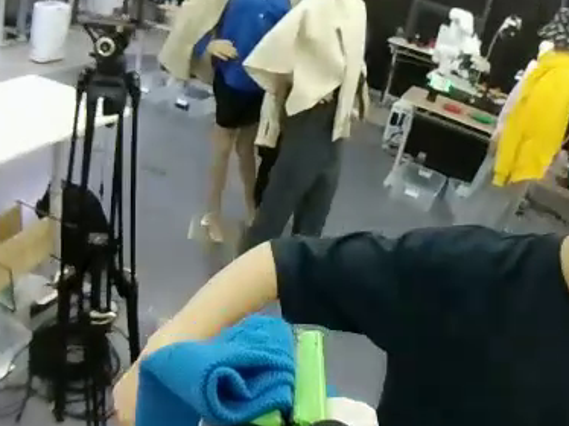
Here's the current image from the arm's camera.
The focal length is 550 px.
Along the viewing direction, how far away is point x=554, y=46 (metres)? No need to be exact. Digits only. 2.3
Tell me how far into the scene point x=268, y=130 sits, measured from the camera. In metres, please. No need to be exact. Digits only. 2.4
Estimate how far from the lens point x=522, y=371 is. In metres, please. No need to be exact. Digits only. 0.6
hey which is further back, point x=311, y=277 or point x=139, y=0 point x=139, y=0
